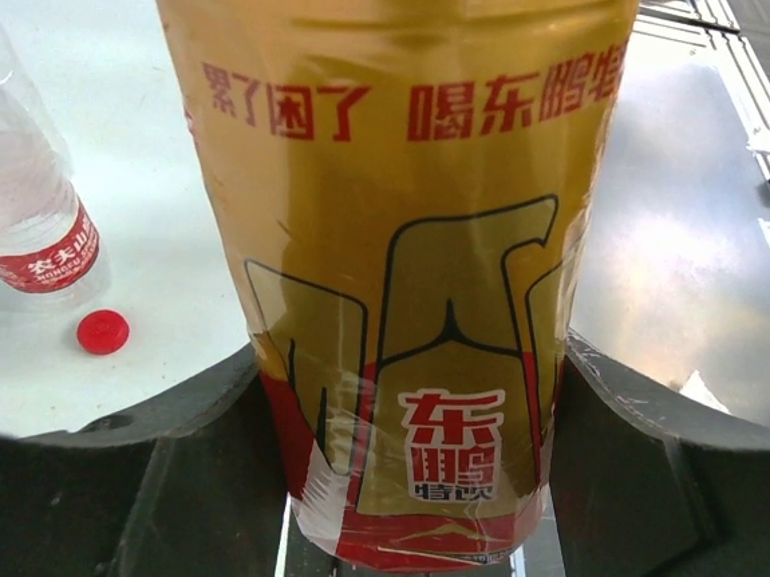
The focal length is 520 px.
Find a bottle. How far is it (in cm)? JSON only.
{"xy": [413, 242], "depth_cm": 6.9}
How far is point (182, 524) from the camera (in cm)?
6.9
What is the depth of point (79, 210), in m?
0.333
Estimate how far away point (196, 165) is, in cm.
47.3
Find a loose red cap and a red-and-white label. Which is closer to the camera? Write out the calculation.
Loose red cap: pixel (105, 331), depth ≈ 37.4 cm
Red-and-white label: pixel (52, 263), depth ≈ 32.8 cm
Comparison: 32.8 < 37.4
Closer to the camera: red-and-white label
